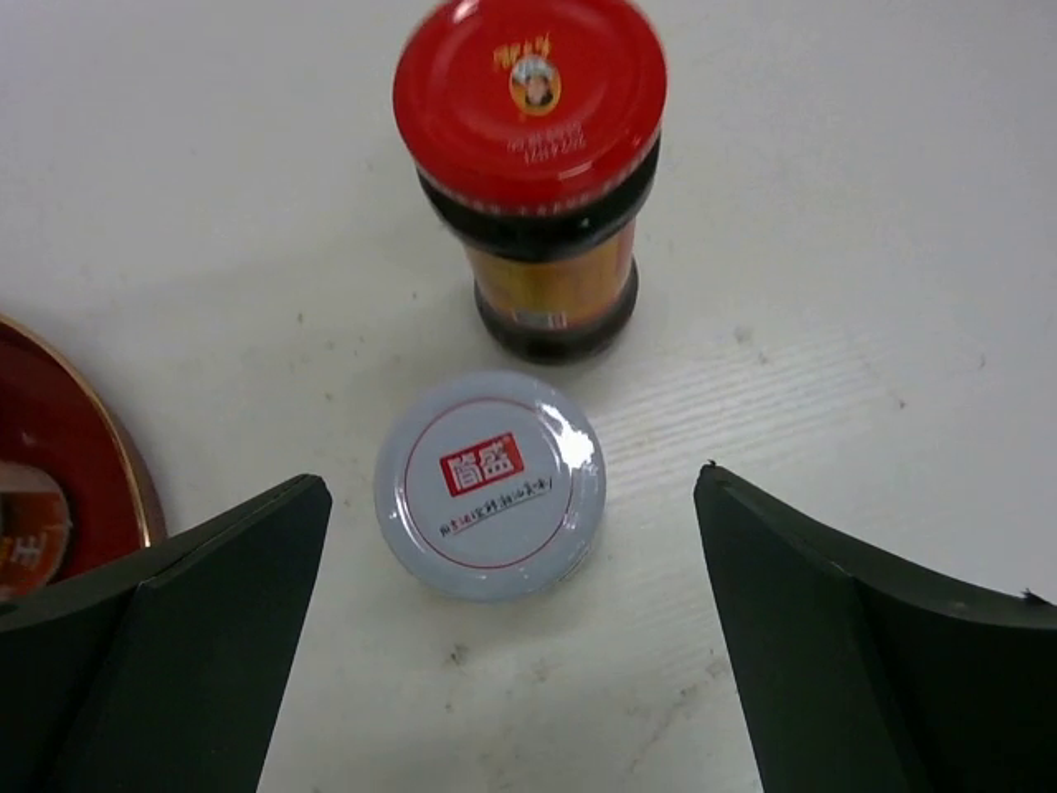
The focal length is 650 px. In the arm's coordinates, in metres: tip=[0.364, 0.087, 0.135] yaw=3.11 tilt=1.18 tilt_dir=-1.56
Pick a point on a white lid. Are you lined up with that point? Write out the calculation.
White lid: at (489, 474)
Going straight down, the gripper lands at: (522, 501)
Offset right in the image ≈ -0.008 m
Offset up in the image ≈ 0.007 m
Image right, in the arm's axes = (cos(yaw), sin(yaw)) = (cos(3.11), sin(3.11)) = (-1.000, 0.032)
Image up, in the arm's axes = (-sin(yaw), cos(yaw)) = (-0.032, -1.000)
Move = offset right × image right + offset up × image up = -0.008 × (-1.000, 0.032) + 0.007 × (-0.032, -1.000) = (0.008, -0.007) m
Goal = tip + move = (0.364, 0.087) + (0.008, -0.007) = (0.372, 0.080) m
Distance to move = √(0.008² + (-0.007)²) = 0.011 m
Lined up (within 0.02 m)? 0.011 < 0.02, so yes
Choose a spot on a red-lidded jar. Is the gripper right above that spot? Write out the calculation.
Red-lidded jar: at (530, 103)
Going straight down, the gripper lands at: (522, 501)
Offset right in the image ≈ 0.009 m
Offset up in the image ≈ 0.085 m
Image right, in the arm's axes = (cos(yaw), sin(yaw)) = (cos(3.11), sin(3.11)) = (-1.000, 0.032)
Image up, in the arm's axes = (-sin(yaw), cos(yaw)) = (-0.032, -1.000)
Move = offset right × image right + offset up × image up = 0.009 × (-1.000, 0.032) + 0.085 × (-0.032, -1.000) = (-0.012, -0.085) m
Goal = tip + move = (0.364, 0.087) + (-0.012, -0.085) = (0.352, 0.002) m
Distance to move = √((-0.012)² + (-0.085)²) = 0.086 m
Lined up (within 0.02 m)? 0.086 ≥ 0.02, so no
